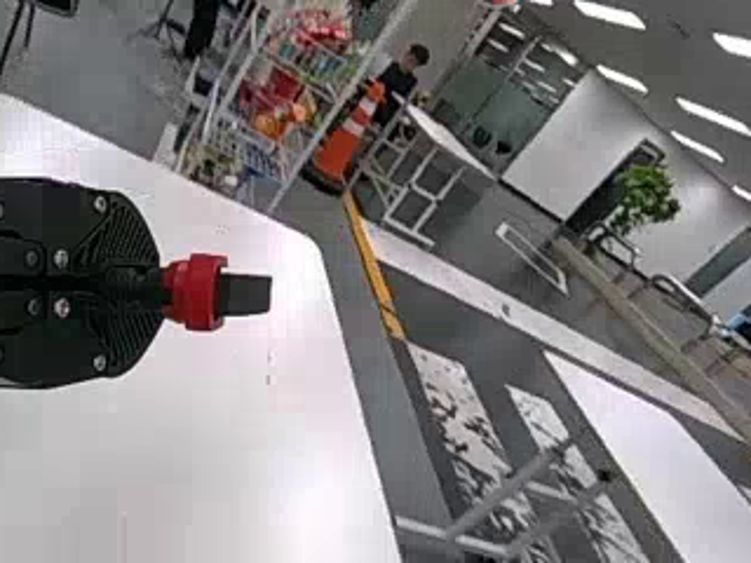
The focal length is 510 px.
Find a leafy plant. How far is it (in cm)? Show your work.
Position in the image: (651, 205)
Edge pixels: (630, 170), (648, 224)
Size in the image = √((648 − 630)² + (224 − 170)²) = 57 px
Actual size ≈ 75.8 cm
Depth = focal length × actual size ÷ size in the image = 510 × 75.8 ÷ 57 = 678.2 cm
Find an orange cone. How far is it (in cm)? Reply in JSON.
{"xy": [334, 158], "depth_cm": 350.3}
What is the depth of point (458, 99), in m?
6.934
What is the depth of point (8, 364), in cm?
14.1
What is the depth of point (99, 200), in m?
0.173
